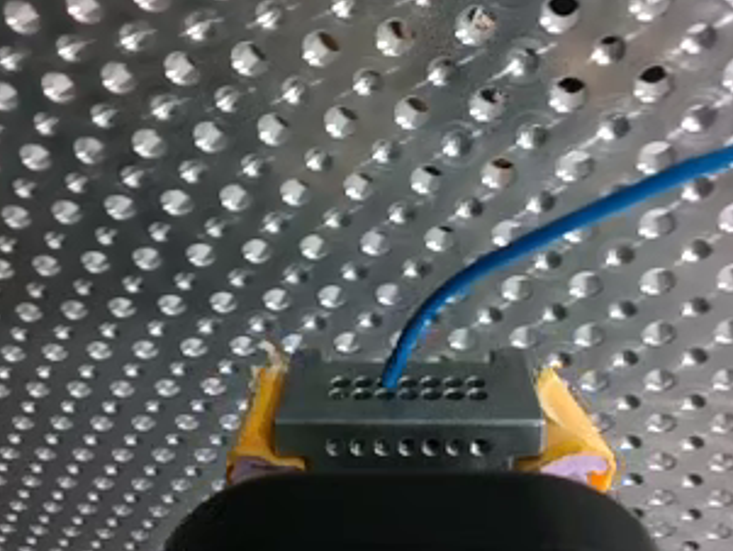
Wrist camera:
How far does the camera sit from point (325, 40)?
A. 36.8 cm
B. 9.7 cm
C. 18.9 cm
C
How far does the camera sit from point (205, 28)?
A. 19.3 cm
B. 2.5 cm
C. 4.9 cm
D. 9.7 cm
A
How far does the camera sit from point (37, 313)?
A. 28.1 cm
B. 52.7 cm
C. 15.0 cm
A
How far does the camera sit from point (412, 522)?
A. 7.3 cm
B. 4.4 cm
A
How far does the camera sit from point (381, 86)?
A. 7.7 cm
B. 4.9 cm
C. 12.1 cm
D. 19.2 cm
D
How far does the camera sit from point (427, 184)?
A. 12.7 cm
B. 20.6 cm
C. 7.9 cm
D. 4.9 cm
B
